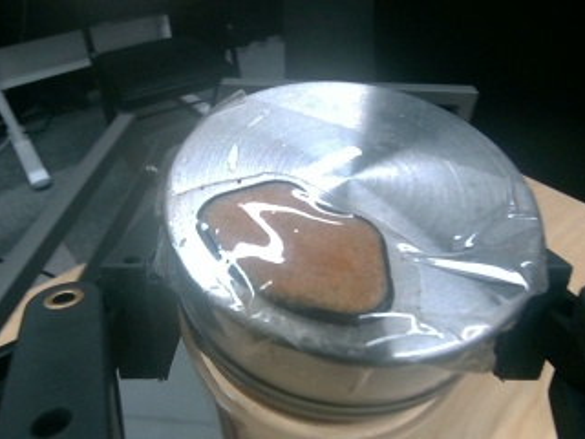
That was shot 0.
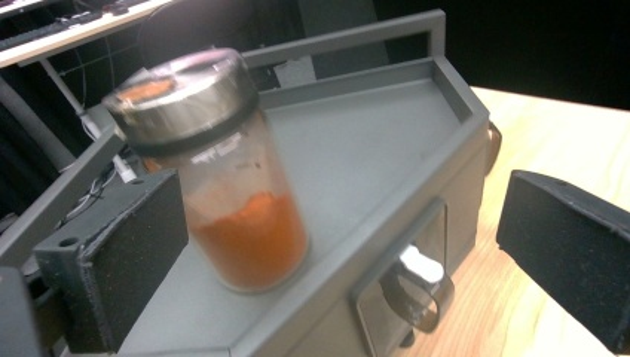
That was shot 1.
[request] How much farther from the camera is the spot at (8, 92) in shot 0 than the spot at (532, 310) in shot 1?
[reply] 179 cm
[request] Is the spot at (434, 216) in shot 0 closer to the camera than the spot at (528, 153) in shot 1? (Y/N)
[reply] Y
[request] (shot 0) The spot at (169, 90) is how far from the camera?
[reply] 164 cm
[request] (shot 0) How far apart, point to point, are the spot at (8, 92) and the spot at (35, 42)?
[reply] 34 cm
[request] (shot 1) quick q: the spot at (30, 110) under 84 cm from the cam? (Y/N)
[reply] N
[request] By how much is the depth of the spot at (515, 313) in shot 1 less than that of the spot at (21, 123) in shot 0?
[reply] 179 cm
